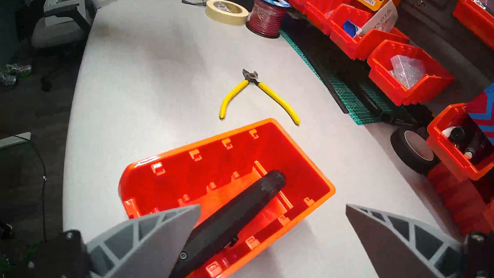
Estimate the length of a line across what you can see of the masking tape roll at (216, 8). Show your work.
Physical size ≈ 11.0 cm
Edges: (205, 5), (247, 18)
Apparent size = sqrt((247 - 205)^2 + (18 - 5)^2) = 44 px
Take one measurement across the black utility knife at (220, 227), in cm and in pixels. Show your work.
Physical size ≈ 2.6 cm
Edges: (211, 215), (231, 241)
Apparent size = sqrt((231 - 211)^2 + (241 - 215)^2) = 33 px
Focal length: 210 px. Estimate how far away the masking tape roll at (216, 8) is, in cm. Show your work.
Distance from the camera = focal length * physical size / apparent size = 210 * 11.0 / 44 = 52.5 cm
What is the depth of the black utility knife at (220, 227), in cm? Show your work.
Distance from the camera = focal length * physical size / apparent size = 210 * 2.6 / 33 = 16.5 cm
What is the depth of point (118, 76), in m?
0.295
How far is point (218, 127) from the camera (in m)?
0.298
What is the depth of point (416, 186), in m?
0.370
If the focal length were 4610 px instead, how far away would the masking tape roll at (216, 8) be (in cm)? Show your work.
Distance from the camera = focal length * physical size / apparent size = 4610 * 11.0 / 44 = 1152.5 cm
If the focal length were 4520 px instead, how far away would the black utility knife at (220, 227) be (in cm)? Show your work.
Distance from the camera = focal length * physical size / apparent size = 4520 * 2.6 / 33 = 356.1 cm
